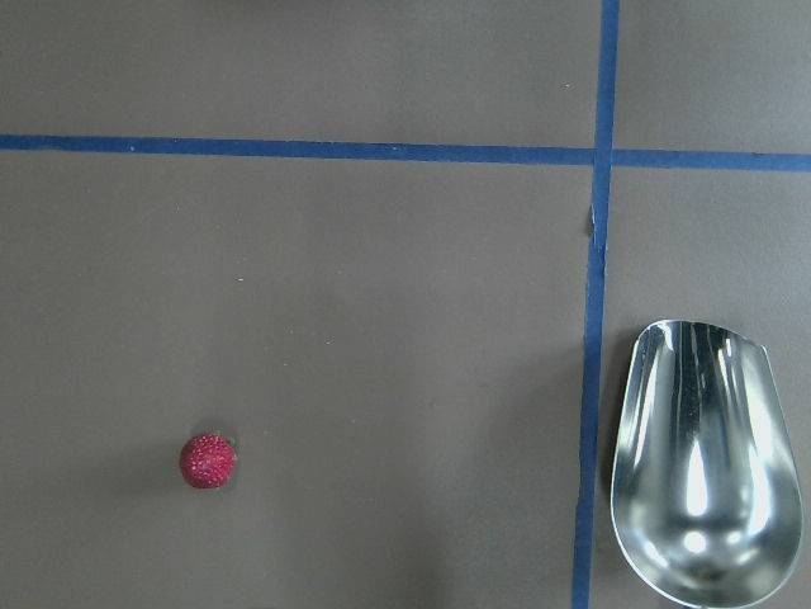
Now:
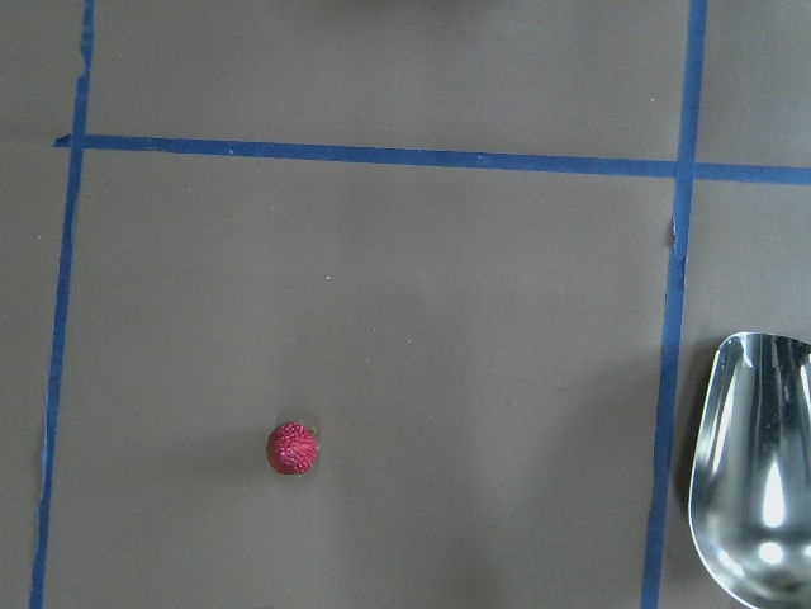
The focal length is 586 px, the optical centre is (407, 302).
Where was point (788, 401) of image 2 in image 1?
[706, 388]
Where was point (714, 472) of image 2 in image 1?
[636, 462]
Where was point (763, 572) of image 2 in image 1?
[688, 562]
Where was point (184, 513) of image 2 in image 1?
[98, 533]
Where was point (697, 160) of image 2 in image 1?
[614, 146]
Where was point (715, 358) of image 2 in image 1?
[634, 348]
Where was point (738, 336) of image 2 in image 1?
[658, 325]
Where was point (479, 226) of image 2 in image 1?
[396, 220]
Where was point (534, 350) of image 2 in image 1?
[456, 347]
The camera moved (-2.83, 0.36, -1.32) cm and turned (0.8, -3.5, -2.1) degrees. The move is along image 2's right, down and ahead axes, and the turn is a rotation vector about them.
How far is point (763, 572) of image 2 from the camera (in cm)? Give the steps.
Same point in image 1: (688, 562)
Lens distortion: small
With the camera's turn undone = (688, 562) rotated by (-0.8, 3.5, 2.1) degrees = (725, 592)
Shift in x = 725 - 763 = -38 px
Pixels from centre = 725 - 407 = 318 px
Depth = (focal length × move right - pixels from centre × move ahead) / shift = (586 × (-2.83) - 318 × (-1.32)) / (-38) = (-1658.38 - (-419.76)) / (-38) = -1238.62 / (-38) = 32.6 cm
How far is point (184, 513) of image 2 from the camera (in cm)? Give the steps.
Same point in image 1: (98, 533)
Lens distortion: small
With the camera's turn undone = (98, 533) rotated by (-0.8, 3.5, 2.1) degrees = (133, 525)
Shift in x = 133 - 184 = -51 px
Pixels from centre = 133 - 407 = -274 px
Depth = (focal length × move right - pixels from centre × move ahead) / shift = (586 × (-2.83) - (-274) × (-1.32)) / (-51) = (-1658.38 - 361.68) / (-51) = -2020.06 / (-51) = 39.6 cm
